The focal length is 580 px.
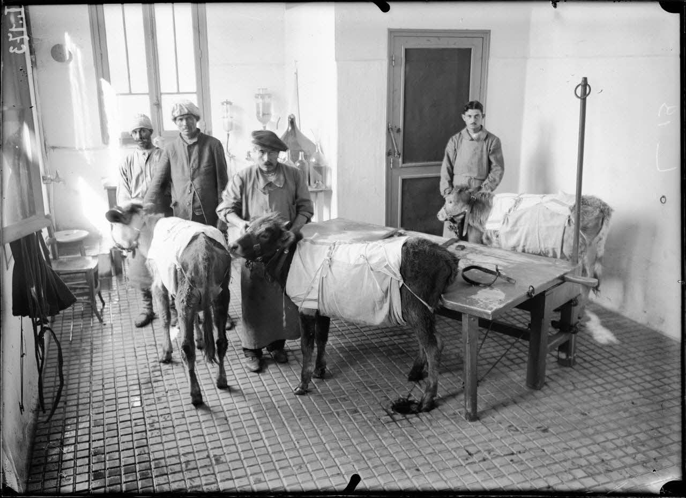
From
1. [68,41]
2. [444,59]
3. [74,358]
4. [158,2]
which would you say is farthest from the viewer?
[444,59]

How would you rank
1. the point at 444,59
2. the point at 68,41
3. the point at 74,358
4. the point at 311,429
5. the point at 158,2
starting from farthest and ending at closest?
the point at 444,59, the point at 74,358, the point at 311,429, the point at 68,41, the point at 158,2

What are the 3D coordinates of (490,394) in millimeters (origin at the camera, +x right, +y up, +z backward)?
(1212, -1196, -4742)

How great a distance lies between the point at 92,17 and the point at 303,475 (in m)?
3.26

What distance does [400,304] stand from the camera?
419cm

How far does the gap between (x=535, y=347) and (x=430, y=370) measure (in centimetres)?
96

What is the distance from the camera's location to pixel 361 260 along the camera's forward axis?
421cm

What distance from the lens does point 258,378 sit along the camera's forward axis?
5.04 metres

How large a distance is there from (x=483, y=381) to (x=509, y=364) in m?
0.44

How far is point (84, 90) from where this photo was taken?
12.7 ft

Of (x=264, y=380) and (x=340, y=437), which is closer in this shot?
(x=340, y=437)

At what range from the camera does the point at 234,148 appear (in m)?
7.51

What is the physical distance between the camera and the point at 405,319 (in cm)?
427

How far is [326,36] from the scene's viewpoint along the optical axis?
666cm

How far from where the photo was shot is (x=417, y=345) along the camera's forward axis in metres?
5.66

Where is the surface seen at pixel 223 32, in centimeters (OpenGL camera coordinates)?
(-89, 162, -431)

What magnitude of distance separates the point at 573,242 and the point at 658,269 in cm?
115

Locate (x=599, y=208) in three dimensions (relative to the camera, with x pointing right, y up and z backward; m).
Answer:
(2.57, 0.41, -5.77)

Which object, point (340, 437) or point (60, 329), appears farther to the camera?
point (60, 329)

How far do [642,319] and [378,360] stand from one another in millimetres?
2896

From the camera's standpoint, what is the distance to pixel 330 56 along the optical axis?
22.0ft

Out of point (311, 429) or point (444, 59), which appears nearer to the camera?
point (311, 429)

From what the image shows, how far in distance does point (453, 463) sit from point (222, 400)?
192 cm
